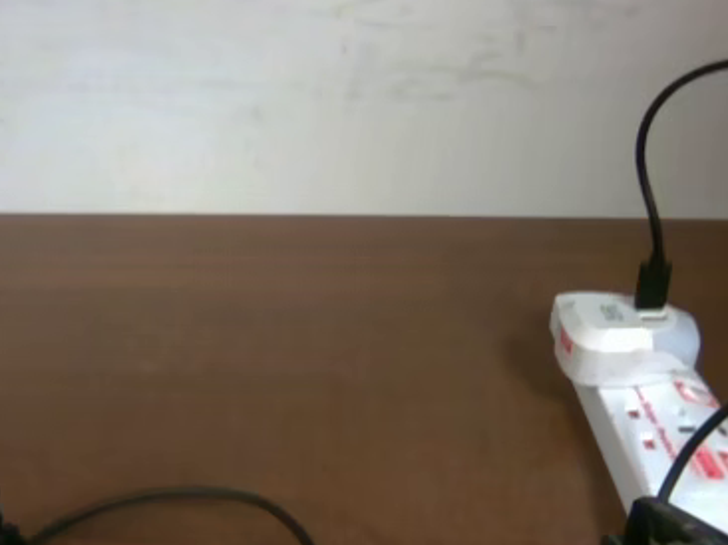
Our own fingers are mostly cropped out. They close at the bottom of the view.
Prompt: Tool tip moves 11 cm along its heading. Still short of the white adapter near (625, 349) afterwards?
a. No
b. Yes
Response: b. Yes

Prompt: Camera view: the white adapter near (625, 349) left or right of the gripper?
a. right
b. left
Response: a. right

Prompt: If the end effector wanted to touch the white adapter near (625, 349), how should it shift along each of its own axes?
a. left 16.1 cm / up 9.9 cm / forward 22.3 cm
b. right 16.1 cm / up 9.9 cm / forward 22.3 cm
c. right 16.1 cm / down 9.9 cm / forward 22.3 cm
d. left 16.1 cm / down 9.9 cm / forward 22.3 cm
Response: c. right 16.1 cm / down 9.9 cm / forward 22.3 cm

